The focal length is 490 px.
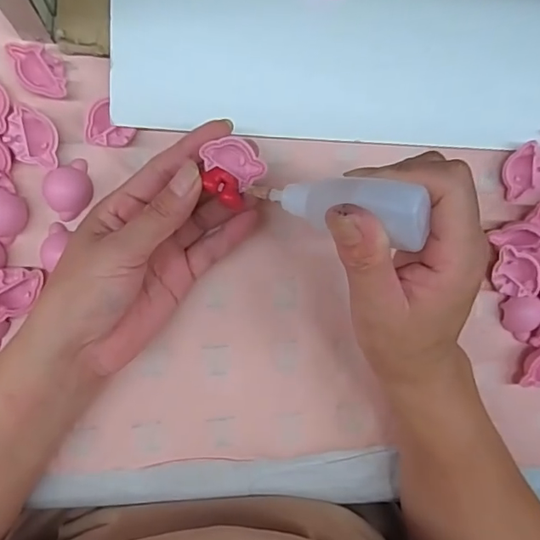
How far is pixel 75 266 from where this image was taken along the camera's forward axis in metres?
0.241

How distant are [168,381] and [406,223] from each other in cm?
18.6

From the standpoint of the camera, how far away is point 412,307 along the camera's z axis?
225 mm

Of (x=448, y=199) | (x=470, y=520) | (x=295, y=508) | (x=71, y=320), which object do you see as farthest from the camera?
(x=295, y=508)

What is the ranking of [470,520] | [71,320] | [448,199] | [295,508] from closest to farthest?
[448,199] < [71,320] < [470,520] < [295,508]

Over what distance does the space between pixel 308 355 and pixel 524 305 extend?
0.150m

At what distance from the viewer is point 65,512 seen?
344mm

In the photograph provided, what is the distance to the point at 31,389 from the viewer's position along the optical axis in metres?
0.239

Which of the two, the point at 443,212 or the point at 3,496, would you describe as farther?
the point at 3,496

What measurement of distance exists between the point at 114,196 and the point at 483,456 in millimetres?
257

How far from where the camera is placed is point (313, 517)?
12.27 inches

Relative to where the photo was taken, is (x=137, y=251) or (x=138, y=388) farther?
(x=138, y=388)

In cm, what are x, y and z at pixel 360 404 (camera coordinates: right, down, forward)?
(6.0, 9.1, 33.1)

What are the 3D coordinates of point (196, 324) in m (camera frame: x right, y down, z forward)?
(-0.048, 0.036, 0.314)

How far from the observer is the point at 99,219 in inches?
10.29

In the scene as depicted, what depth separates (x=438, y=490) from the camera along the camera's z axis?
0.284m

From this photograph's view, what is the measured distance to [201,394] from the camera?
12.33 inches

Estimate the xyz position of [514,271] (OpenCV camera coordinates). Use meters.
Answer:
(0.163, 0.002, 0.340)

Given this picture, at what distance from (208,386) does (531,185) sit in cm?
25.1

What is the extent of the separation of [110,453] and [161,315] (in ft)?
0.325

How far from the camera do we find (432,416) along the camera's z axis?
0.262 meters

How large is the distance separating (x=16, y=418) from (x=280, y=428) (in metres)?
0.158

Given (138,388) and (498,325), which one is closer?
(138,388)
